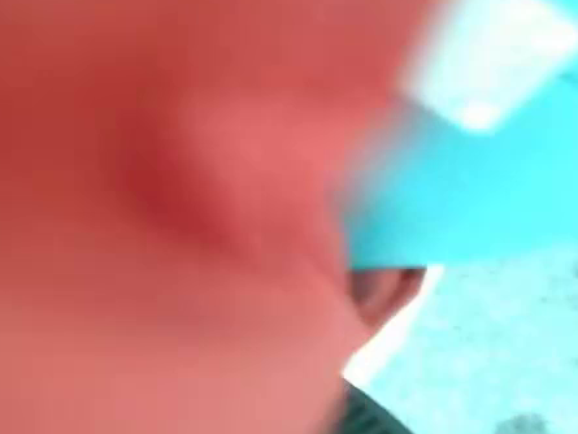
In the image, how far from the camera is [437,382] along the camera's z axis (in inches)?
6.17

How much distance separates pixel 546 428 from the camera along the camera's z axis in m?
0.161

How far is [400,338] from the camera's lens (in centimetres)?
15.3

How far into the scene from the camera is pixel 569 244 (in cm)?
14.4

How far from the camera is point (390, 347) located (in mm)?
154

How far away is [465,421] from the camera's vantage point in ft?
0.528
